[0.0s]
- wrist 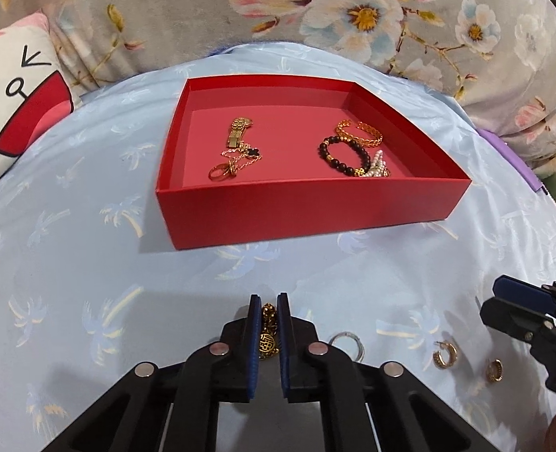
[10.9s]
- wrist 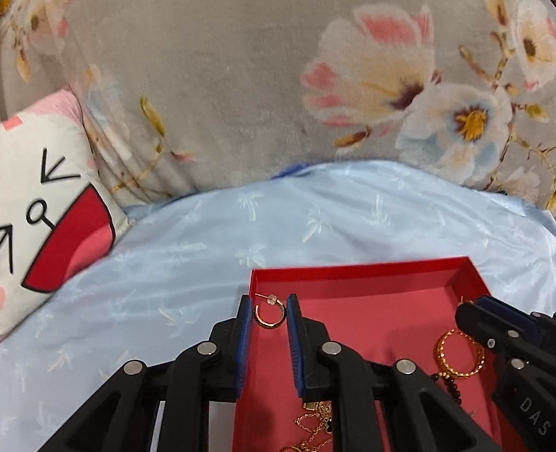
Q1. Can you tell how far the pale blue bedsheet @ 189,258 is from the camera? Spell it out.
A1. two hundred eighty-two millimetres

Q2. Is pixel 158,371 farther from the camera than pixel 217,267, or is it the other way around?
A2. pixel 217,267

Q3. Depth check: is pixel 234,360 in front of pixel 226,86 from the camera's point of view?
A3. yes

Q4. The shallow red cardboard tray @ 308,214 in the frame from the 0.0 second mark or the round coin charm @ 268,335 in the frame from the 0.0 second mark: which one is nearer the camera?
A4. the round coin charm

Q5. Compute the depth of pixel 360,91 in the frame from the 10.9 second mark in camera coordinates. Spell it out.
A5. two hundred sixty-seven millimetres

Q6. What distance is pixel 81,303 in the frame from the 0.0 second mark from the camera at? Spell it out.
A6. one hundred eleven millimetres

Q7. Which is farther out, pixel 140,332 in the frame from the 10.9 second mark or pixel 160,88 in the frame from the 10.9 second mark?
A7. pixel 160,88 in the frame from the 10.9 second mark

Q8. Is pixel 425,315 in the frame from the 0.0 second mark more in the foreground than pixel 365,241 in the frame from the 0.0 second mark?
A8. yes

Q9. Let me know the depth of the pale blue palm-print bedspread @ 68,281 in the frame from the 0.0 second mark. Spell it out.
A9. one hundred eighteen millimetres

